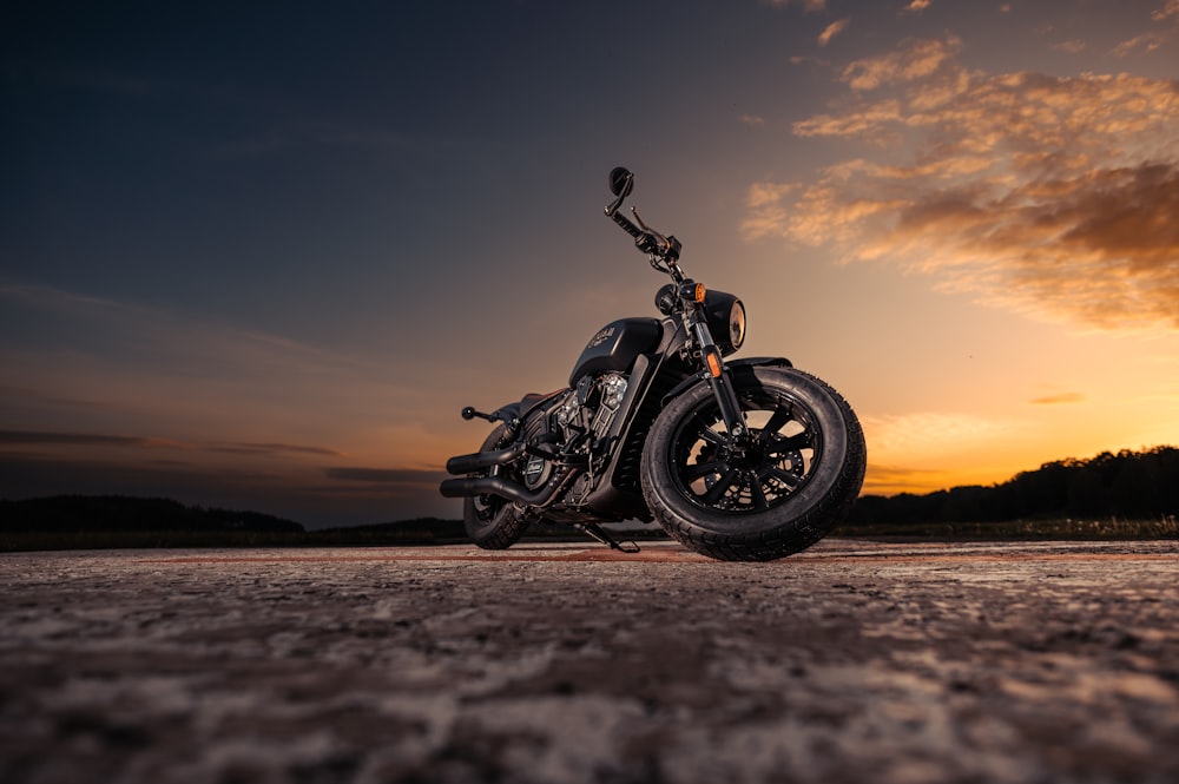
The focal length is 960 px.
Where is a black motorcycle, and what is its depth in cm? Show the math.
Position in the image: (671, 433)
Endpoints: (448, 461), (858, 429)
Span in the image = sqrt((858 - 448)^2 + (461 - 429)^2) = 411 px
Actual span: about 145.3 cm
Distance from the camera = focal length * actual span / span in the image = 960 * 145.3 / 411 = 339.4 cm
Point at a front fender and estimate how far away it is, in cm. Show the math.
Position in the image: (731, 370)
Endpoints: (663, 396), (785, 357)
Span in the image = sqrt((785 - 663)^2 + (396 - 357)^2) = 128 px
Actual span: about 43.7 cm
Distance from the camera = focal length * actual span / span in the image = 960 * 43.7 / 128 = 327.8 cm
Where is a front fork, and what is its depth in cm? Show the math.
Position in the image: (718, 380)
Endpoints: (691, 308), (743, 443)
Span in the image = sqrt((743 - 691)^2 + (443 - 308)^2) = 145 px
Actual span: about 48.2 cm
Distance from the camera = focal length * actual span / span in the image = 960 * 48.2 / 145 = 319.1 cm
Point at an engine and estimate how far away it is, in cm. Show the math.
Position in the image: (574, 432)
Endpoints: (533, 489), (614, 373)
Span in the image = sqrt((614 - 533)^2 + (489 - 373)^2) = 141 px
Actual span: about 56.5 cm
Distance from the camera = focal length * actual span / span in the image = 960 * 56.5 / 141 = 384.7 cm
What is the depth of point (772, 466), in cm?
312.6
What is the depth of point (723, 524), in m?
2.958
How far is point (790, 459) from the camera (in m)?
3.134
